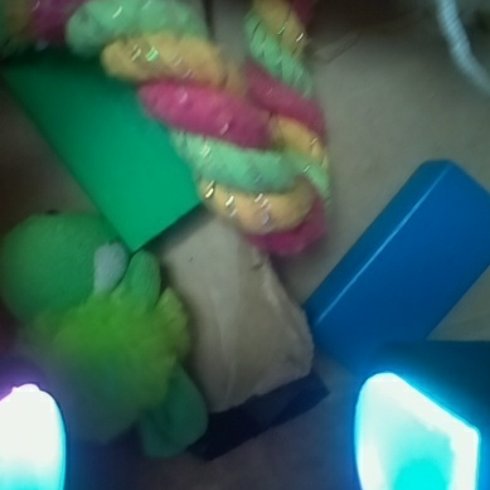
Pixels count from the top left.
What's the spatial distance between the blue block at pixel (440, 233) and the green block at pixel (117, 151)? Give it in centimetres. 9.1 centimetres
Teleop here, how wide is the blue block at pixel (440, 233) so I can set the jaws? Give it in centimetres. 3.3 centimetres
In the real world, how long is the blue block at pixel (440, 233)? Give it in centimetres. 6.2 centimetres
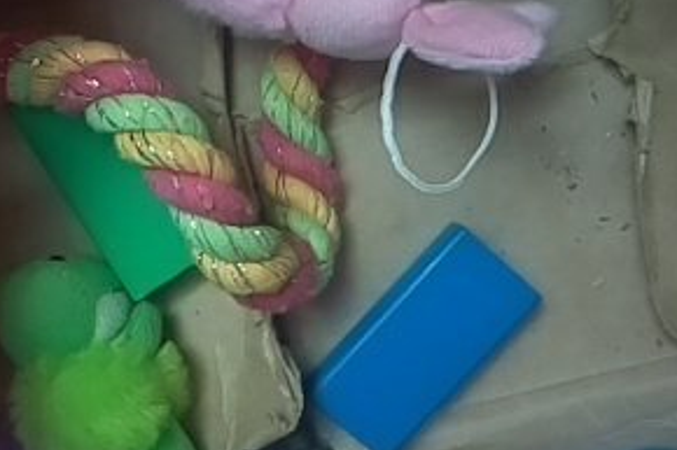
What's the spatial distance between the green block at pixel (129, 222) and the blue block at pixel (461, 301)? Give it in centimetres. 9.2 centimetres
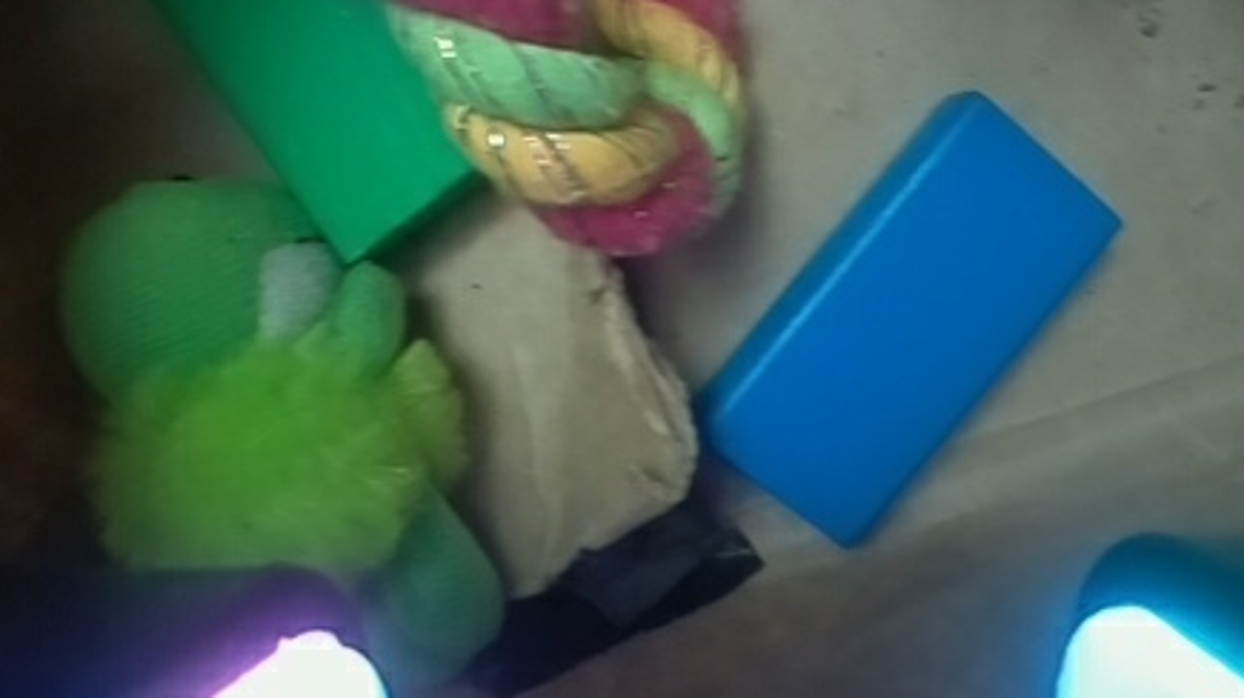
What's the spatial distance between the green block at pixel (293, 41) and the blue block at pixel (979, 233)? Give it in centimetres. 9.8 centimetres
